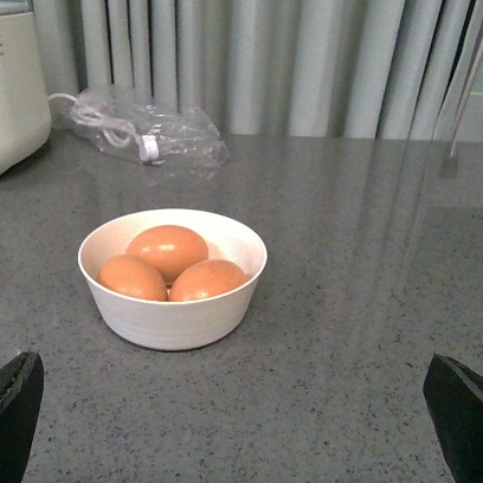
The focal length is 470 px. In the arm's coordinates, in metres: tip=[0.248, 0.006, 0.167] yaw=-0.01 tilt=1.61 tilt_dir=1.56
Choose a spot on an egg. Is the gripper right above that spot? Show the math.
Egg: pixel (212, 277)
Spot straight below the gripper: below the picture
Gap right in the picture ~ 0.005 m
Gap up in the picture ~ 0.165 m
Picture right, in the arm's axes = (cos(yaw), sin(yaw)) = (cos(-0.01), sin(-0.01)) = (1.000, -0.010)
Picture up, in the arm's axes = (-sin(yaw), cos(yaw)) = (0.010, 1.000)
Move = gap right * picture right + gap up * picture up = 0.005 * (1.000, -0.010) + 0.165 * (0.010, 1.000) = (0.007, 0.165) m
New position = tip + move = (0.248, 0.006) + (0.007, 0.165) = (0.255, 0.171) m
Distance to move = sqrt(0.007**2 + 0.165**2) = 0.165 m
Lined up (within 0.02 m)? 0.165 >= 0.02, so no
